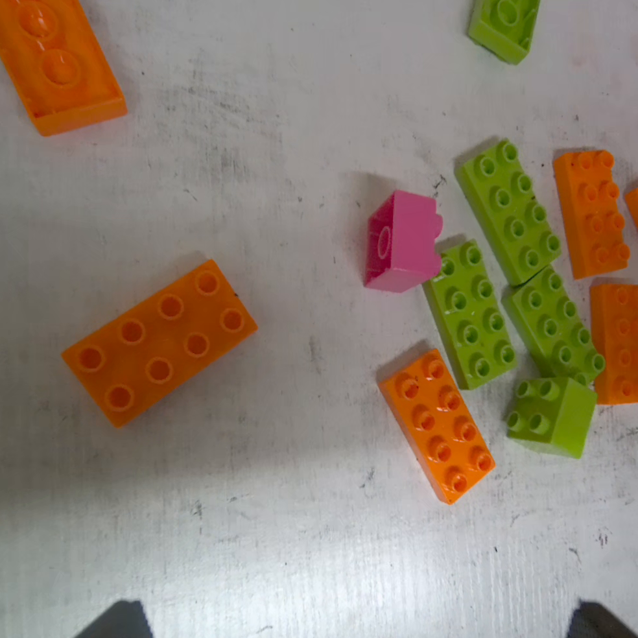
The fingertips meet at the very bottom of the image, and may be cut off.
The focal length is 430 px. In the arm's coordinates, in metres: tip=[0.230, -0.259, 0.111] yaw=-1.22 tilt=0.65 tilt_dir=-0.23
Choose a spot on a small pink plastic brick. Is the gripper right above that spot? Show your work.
Small pink plastic brick: at (406, 224)
Where the gripper would land: (269, 521)
Gap right in the image ≈ 0.047 m
Gap up in the image ≈ 0.114 m
Image right, in the arm's axes = (cos(yaw), sin(yaw)) = (cos(-1.22), sin(-1.22)) = (0.344, -0.939)
Image up, in the arm's axes = (-sin(yaw), cos(yaw)) = (0.939, 0.344)
Move = gap right × image right + gap up × image up = 0.047 × (0.344, -0.939) + 0.114 × (0.939, 0.344) = (0.123, -0.005) m
New position = tip + move = (0.230, -0.259) + (0.123, -0.005) = (0.353, -0.264) m
Length of the move = √(0.123² + (-0.005)²) = 0.123 m
Lined up (within 0.02 m)? 0.123 ≥ 0.02, so no
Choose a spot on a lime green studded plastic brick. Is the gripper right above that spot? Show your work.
Lime green studded plastic brick: at (496, 183)
Where the gripper would land: (269, 521)
Gap right in the image ≈ 0.109 m
Gap up in the image ≈ 0.149 m
Image right, in the arm's axes = (cos(yaw), sin(yaw)) = (cos(-1.22), sin(-1.22)) = (0.344, -0.939)
Image up, in the arm's axes = (-sin(yaw), cos(yaw)) = (0.939, 0.344)
Move = gap right × image right + gap up × image up = 0.109 × (0.344, -0.939) + 0.149 × (0.939, 0.344) = (0.177, -0.051) m
New position = tip + move = (0.230, -0.259) + (0.177, -0.051) = (0.407, -0.310) m
Length of the move = √(0.177² + (-0.051)²) = 0.184 m
Lined up (within 0.02 m)? 0.184 ≥ 0.02, so no
